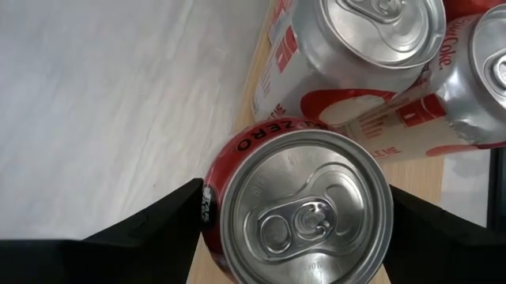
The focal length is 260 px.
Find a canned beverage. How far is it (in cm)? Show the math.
Pixel: (297, 209)
Opposite edges: (202, 200), (391, 200)
Span in pixels = 391 - 202 = 189 px
Actual span ≈ 6.1 cm
Depth = focal length * actual span / span in pixels = 260 * 6.1 / 189 = 8.4 cm
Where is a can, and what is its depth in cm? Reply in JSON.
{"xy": [443, 119], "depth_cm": 11.7}
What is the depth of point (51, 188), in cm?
21.3
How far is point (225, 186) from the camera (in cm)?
7.7
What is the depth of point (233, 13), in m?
0.275
